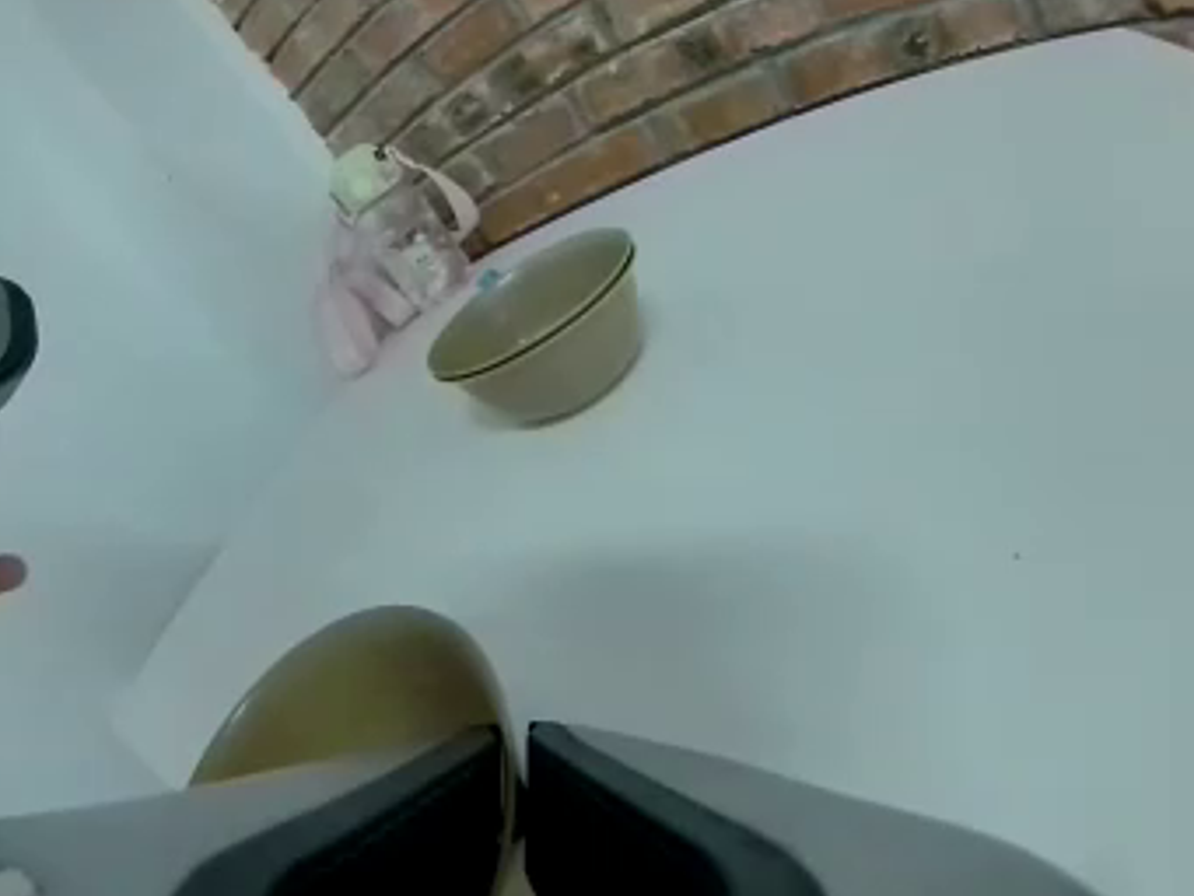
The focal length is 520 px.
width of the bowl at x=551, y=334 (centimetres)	8.5
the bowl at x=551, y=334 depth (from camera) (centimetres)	20.8
